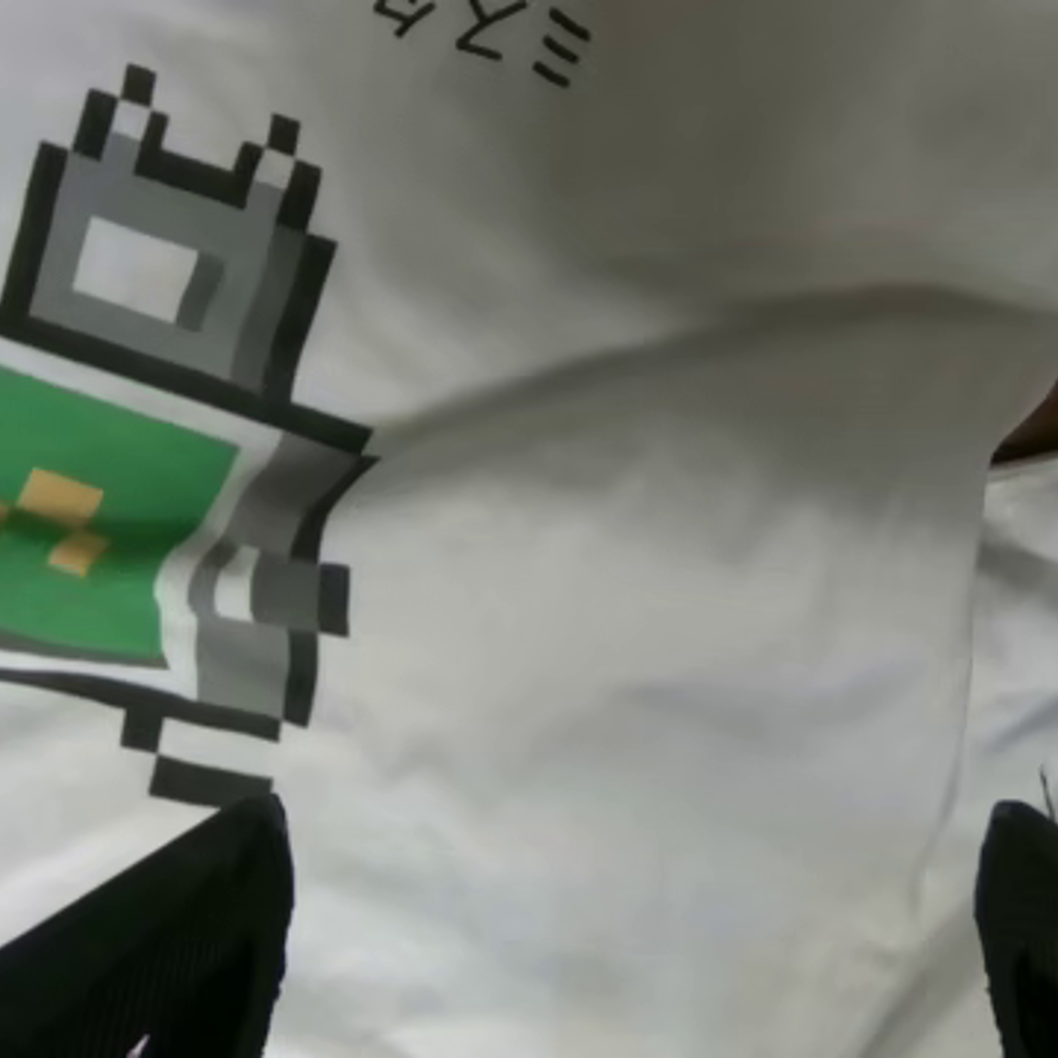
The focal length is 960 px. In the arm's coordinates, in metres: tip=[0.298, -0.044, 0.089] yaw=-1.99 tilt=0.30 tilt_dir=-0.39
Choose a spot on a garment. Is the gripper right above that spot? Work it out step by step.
Garment: pixel (439, 377)
Going straight down, the gripper lands at: (642, 637)
Error right in the image: about -0.041 m
Error up in the image: about 0.052 m
Image right, in the arm's axes = (cos(yaw), sin(yaw)) = (cos(-1.99), sin(-1.99)) = (-0.407, -0.913)
Image up, in the arm's axes = (-sin(yaw), cos(yaw)) = (0.913, -0.407)
Move = error right * image right + error up * image up = -0.041 * (-0.407, -0.913) + 0.052 * (0.913, -0.407) = (0.064, 0.016) m
Goal = tip + move = (0.298, -0.044) + (0.064, 0.016) = (0.362, -0.028) m
Length of the move = sqrt(0.064^2 + 0.016^2) = 0.066 m
Lined up (within 0.02 m)? 0.066 >= 0.02, so no
